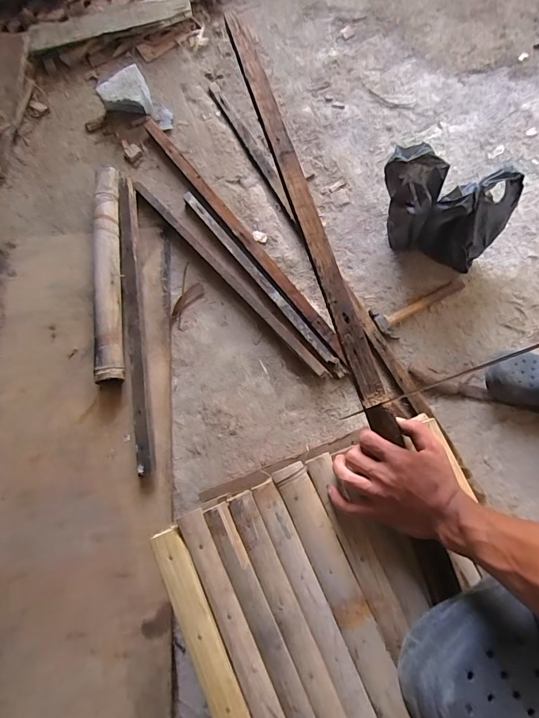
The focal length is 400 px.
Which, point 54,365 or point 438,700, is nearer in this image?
point 438,700

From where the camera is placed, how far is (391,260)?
40.45 inches

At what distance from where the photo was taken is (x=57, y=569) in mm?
834

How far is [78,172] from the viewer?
3.503ft

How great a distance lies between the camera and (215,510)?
0.47 metres

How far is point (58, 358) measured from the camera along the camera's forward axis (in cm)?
93.8

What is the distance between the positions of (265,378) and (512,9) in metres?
1.37

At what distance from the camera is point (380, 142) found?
1117 mm

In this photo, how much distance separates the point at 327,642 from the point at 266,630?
69mm

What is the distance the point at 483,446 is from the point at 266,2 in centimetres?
144.2

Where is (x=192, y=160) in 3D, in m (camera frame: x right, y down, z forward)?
(-0.208, -0.531, 1.058)

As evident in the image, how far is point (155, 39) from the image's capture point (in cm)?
113.3

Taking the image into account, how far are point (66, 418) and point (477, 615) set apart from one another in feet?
2.81

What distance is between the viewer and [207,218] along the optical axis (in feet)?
3.29

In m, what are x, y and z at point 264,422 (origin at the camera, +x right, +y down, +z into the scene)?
(-0.011, 0.145, 0.908)

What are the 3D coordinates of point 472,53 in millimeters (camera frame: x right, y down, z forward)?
(597, -898, 1179)

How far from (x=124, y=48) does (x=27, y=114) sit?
334 millimetres

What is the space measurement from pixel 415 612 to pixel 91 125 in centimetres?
131.5

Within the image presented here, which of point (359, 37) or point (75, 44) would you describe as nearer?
point (75, 44)

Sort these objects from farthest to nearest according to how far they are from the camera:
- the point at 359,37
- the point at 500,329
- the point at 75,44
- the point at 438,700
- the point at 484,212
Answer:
the point at 359,37, the point at 75,44, the point at 500,329, the point at 484,212, the point at 438,700

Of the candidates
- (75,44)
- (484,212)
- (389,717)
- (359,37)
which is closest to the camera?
(389,717)

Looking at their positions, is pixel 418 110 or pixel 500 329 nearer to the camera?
pixel 500 329

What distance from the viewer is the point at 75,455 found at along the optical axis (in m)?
0.88
